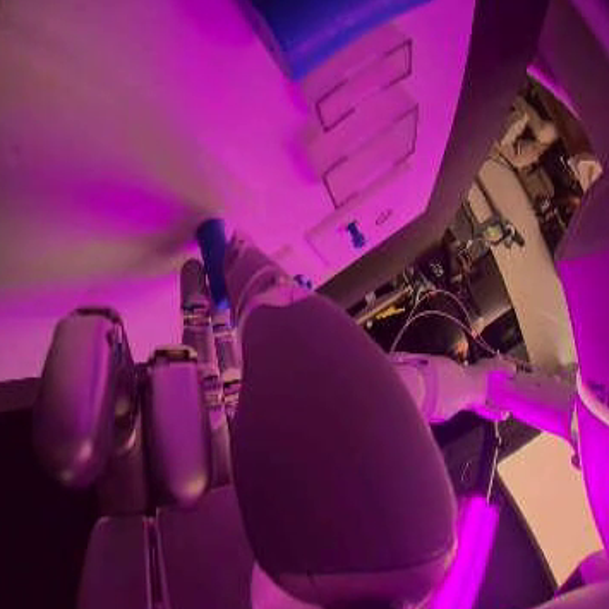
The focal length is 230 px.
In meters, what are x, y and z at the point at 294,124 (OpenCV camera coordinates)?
(-0.003, -0.076, 0.110)

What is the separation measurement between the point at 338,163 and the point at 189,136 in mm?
79

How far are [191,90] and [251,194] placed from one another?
68 mm

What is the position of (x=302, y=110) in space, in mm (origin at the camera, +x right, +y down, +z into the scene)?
(1, -80, 106)

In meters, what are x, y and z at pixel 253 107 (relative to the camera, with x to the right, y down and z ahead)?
(-0.021, -0.072, 0.091)

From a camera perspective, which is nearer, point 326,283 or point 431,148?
point 431,148

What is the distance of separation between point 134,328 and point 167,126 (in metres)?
0.151

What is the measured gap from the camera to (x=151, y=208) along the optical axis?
3.88 inches

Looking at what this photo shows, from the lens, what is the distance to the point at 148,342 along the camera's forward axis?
0.657 ft

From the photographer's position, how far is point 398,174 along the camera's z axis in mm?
197

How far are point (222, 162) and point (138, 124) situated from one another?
4.5 cm

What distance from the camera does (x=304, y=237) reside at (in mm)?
213

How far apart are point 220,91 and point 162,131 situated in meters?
0.027

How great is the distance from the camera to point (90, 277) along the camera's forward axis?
0.320ft

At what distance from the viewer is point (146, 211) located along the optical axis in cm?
9.7

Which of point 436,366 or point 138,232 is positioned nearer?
point 138,232

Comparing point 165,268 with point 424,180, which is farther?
point 424,180

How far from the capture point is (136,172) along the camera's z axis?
3.11 inches

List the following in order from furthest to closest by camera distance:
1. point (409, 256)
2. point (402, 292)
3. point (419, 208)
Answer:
1. point (402, 292)
2. point (409, 256)
3. point (419, 208)

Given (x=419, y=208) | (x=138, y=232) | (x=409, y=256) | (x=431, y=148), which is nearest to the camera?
(x=138, y=232)

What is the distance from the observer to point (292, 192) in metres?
0.155

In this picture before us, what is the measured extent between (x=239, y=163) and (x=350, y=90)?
63mm

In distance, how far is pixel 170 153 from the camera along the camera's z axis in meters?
0.084
